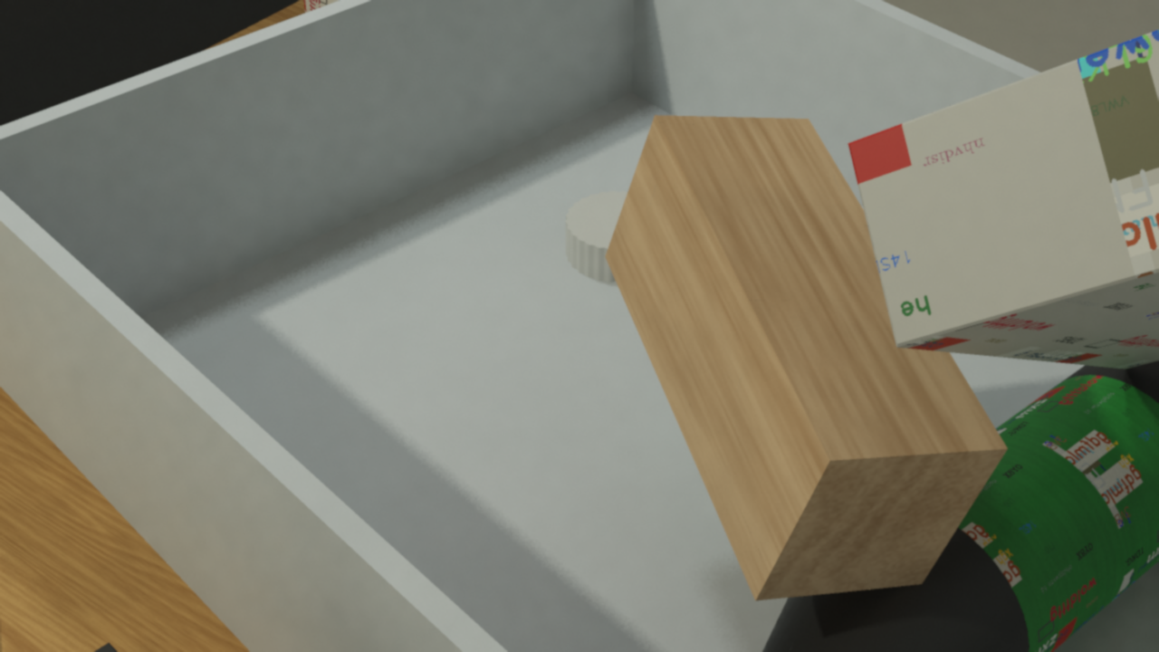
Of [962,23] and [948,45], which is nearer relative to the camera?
[948,45]

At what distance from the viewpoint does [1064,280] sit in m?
0.432

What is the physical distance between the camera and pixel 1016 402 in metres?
0.738

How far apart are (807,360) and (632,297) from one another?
112 mm

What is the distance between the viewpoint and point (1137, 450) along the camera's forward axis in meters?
0.607

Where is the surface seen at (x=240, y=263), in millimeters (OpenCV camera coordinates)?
(-166, -31, 810)

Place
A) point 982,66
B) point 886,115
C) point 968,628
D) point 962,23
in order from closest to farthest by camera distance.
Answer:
point 968,628
point 982,66
point 886,115
point 962,23

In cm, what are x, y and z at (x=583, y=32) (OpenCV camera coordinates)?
(0.2, -16.0, 89.9)

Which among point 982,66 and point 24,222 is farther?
point 982,66

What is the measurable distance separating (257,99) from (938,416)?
39.2cm

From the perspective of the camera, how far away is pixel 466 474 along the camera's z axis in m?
0.700

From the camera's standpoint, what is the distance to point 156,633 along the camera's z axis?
0.634 meters

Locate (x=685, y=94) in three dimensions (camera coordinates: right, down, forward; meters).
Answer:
(0.059, -0.128, 0.914)

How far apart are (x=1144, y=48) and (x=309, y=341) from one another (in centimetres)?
44.7

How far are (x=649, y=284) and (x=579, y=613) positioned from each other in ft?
0.446

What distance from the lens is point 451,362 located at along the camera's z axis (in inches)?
29.86

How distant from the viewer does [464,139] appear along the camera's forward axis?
87.6 centimetres

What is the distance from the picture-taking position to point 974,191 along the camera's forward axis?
0.447 m

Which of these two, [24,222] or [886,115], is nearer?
[24,222]

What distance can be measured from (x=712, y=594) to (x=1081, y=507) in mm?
146

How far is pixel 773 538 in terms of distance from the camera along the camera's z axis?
0.515 meters

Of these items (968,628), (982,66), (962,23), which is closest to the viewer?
(968,628)

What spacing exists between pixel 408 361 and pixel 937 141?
359 mm
